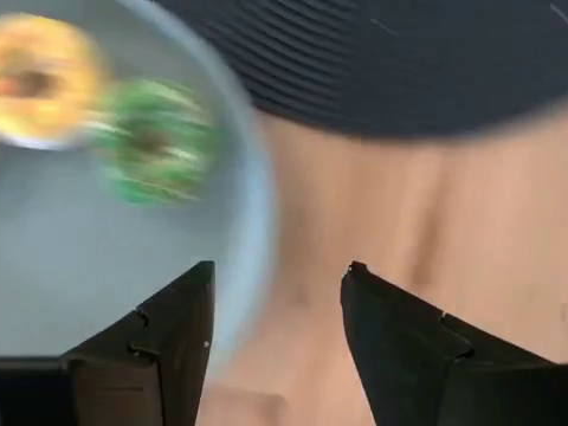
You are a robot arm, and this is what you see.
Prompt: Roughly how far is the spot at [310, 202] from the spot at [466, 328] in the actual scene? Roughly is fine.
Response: 12 centimeters

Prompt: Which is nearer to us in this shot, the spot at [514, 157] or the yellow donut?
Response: the yellow donut

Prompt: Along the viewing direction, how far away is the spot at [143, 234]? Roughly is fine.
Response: 16 centimeters

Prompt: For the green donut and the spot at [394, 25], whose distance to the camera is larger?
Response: the spot at [394, 25]

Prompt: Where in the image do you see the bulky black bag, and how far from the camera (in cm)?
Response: I can't tell, because I don't see any bulky black bag.

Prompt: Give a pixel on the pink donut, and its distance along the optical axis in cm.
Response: I can't answer that: there isn't a pink donut in the photo.

